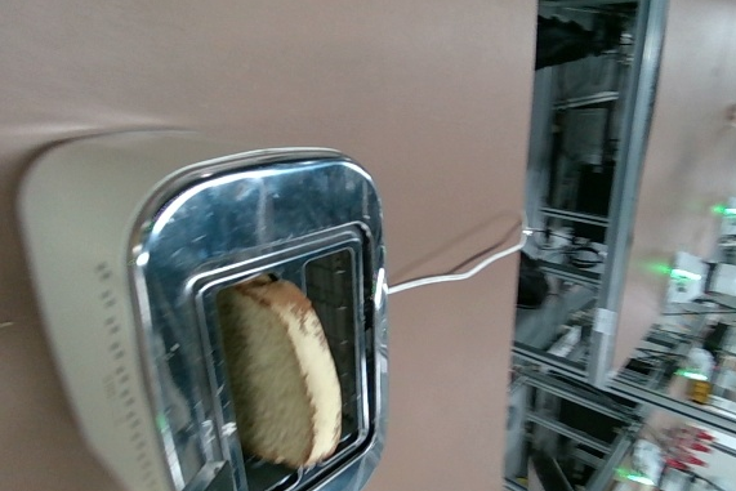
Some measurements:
Would the gripper have to move left or right to meet the toaster located at (90,297)?
left
Where is the brown bread slice located at (279,367) relative to my fingertips, in my own frame? Give it in centimeters. A rough figure will do. Positive means left and down and forward.
[6, -1, 9]
If the end effector travels 16 cm straight along where it's pointed, does it stop short of the toaster located at (90,297)? Return a boolean.
false
Looking at the wrist camera feed, what's the up/down separation between the toaster located at (90,297) and the gripper's pointing line? Give it in centimeters. A rough figure will do. Count down as positive.
-4
